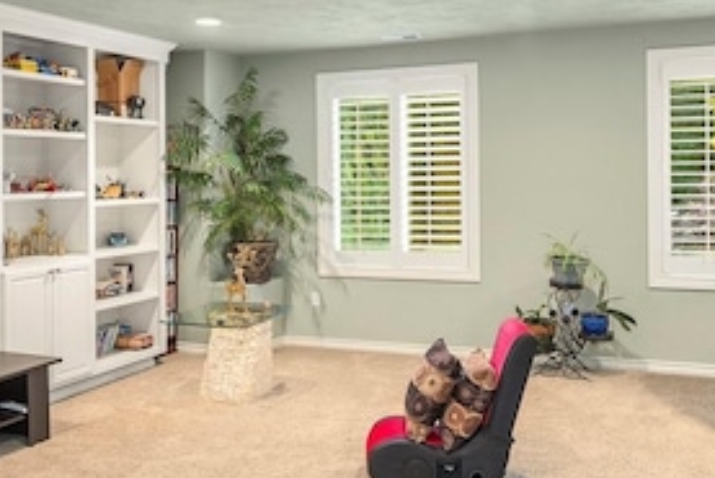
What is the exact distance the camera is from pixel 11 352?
17.6 feet

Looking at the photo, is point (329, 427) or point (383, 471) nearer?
point (383, 471)

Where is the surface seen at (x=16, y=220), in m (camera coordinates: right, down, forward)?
(-2.34, -0.12, 6.18)

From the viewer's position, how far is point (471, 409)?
392 cm

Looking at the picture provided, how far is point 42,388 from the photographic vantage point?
4859 millimetres

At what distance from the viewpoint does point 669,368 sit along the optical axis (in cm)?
644

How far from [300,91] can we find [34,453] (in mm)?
3932

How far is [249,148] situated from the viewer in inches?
289

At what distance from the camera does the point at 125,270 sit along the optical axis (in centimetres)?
685

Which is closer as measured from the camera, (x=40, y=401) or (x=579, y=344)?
(x=40, y=401)

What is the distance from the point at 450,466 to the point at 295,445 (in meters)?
1.13

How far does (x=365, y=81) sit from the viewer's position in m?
7.31

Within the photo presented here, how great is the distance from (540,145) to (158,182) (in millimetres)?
2943

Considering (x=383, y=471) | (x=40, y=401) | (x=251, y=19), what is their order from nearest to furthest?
1. (x=383, y=471)
2. (x=40, y=401)
3. (x=251, y=19)

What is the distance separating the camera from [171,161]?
7103 millimetres

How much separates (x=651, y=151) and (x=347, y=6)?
8.13 ft

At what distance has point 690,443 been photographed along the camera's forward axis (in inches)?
187

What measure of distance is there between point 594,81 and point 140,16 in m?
3.25

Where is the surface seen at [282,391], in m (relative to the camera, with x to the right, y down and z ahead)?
(-0.50, 1.02, 5.99)

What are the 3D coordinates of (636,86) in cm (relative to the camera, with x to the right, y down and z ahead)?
(201, -110, 650)

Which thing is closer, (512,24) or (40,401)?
(40,401)

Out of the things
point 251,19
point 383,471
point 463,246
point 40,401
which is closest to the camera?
point 383,471

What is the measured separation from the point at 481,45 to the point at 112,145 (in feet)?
9.76
